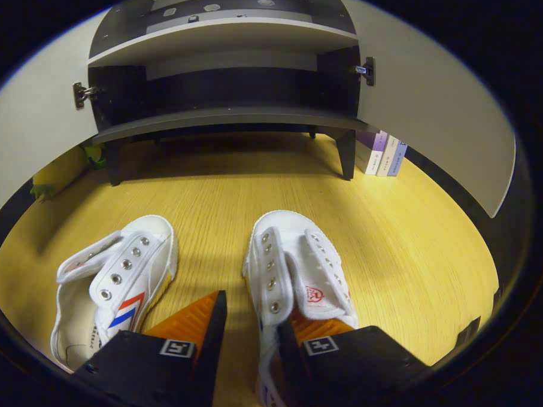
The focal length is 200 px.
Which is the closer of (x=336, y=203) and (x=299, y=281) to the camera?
(x=299, y=281)

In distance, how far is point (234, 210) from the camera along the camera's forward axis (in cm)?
27.1

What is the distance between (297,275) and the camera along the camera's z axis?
129 millimetres

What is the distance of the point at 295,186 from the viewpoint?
1.089 feet

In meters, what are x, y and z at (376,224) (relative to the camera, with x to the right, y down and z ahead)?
(0.166, 0.035, 0.264)

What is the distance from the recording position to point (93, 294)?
0.074 meters

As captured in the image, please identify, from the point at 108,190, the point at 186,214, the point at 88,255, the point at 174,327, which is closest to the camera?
the point at 174,327

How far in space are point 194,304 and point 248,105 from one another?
14.63 inches

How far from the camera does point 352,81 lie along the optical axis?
0.253 meters

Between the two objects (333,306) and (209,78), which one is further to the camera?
(209,78)

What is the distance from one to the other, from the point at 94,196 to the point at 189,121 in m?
0.286

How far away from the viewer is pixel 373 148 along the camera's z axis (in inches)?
13.82

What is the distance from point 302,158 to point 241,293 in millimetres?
352

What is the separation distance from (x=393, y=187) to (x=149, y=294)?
46.7cm

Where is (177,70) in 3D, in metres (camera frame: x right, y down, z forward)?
(-0.260, -0.469, 0.389)

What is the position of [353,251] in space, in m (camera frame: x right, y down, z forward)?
(0.107, 0.068, 0.221)

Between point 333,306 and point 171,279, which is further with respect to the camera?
point 171,279

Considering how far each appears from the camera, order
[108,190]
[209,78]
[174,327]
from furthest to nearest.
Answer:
[209,78] > [108,190] > [174,327]

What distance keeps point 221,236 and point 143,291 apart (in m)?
0.128

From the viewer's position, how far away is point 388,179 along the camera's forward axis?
385 mm

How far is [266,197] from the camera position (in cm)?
30.0

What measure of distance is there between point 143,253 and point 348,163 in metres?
0.361

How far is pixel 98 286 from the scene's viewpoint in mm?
80
